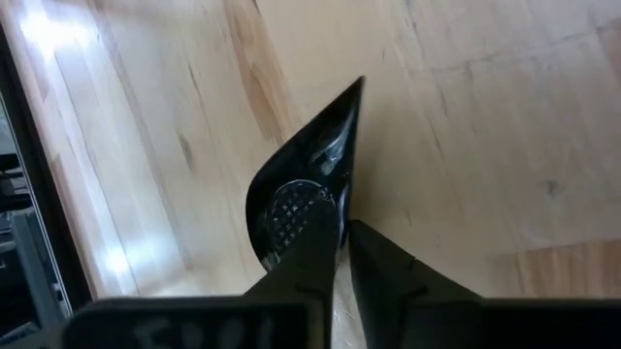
**Question:** At what distance from the camera does the teardrop plate at (306,170) appear in mm?
**Answer:** 105 mm

**Question:** What's the camera depth reading for the table at (466,115) in mm?
**Answer:** 104 mm

**Question:** Range to the point at (183,201) in mm?
**Answer:** 210 mm

**Question:** If I'm looking through this camera, how far away is the point at (60,77) in mm?
**Answer:** 302 mm

